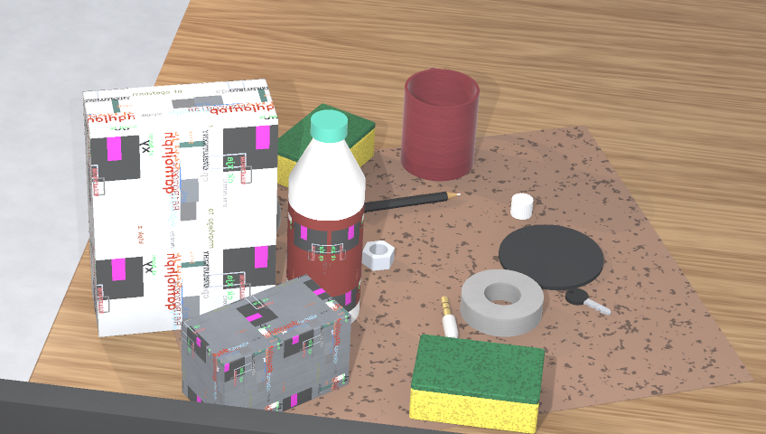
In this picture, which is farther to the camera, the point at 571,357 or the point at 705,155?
the point at 705,155

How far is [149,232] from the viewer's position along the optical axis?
1.659 metres

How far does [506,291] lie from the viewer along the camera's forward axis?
69.76 inches

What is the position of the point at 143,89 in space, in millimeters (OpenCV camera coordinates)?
(-195, -104, 1650)

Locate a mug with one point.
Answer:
(439, 124)

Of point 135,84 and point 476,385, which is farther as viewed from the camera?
point 135,84

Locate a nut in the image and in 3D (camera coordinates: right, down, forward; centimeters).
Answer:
(378, 255), at (-0.4, 3.4, 180.1)

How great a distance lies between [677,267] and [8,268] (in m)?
1.510

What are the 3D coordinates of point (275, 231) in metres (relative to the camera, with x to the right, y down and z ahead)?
(-0.089, 0.012, 1.685)

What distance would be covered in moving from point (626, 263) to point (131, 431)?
2.354 ft

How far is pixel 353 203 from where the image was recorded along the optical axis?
65.60 inches

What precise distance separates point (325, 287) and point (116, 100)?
236mm

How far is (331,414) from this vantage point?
64.69 inches

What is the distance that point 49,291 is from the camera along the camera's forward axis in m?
3.046

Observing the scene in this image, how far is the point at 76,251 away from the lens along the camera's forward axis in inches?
123.24

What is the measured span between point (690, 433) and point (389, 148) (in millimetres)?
470

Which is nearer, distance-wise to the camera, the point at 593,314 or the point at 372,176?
the point at 593,314

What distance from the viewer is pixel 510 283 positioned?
1.767 metres

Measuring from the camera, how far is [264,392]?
1616 millimetres
